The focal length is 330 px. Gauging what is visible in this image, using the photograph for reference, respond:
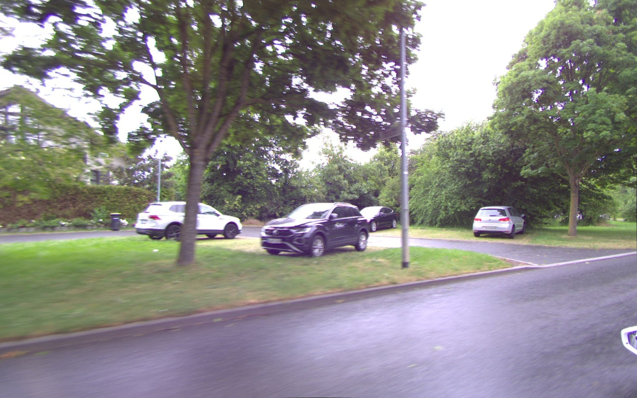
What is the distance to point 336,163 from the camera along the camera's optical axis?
3527cm

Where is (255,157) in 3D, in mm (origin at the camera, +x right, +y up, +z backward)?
(-5739, 3727, -28896)

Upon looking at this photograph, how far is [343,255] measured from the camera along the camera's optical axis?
29.6 feet

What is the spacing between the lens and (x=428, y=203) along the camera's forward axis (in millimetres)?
22046

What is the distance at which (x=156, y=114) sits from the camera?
729 centimetres

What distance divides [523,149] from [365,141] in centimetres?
1289

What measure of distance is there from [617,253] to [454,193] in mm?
10771

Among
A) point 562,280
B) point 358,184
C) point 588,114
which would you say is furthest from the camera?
point 358,184

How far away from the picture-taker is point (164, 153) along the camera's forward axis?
25.4 metres

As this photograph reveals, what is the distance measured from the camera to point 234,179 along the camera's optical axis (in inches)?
1174

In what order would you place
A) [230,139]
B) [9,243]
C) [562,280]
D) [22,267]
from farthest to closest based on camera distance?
[9,243] > [230,139] > [22,267] > [562,280]

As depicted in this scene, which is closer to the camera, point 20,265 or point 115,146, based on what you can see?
point 20,265

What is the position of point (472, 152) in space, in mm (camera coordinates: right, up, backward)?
(8865, 2748, -19133)

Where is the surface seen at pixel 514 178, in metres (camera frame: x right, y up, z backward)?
(11.27, 1.31, -19.07)

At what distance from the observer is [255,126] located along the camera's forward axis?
1093 centimetres

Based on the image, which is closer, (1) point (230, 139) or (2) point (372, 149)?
(2) point (372, 149)

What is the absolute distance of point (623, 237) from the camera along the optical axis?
13855 mm

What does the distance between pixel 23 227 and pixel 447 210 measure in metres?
26.9

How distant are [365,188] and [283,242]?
28616mm

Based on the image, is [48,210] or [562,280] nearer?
[562,280]

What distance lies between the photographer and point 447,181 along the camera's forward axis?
21.2 m

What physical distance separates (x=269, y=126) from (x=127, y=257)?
531 cm

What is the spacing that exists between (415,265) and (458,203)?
579 inches
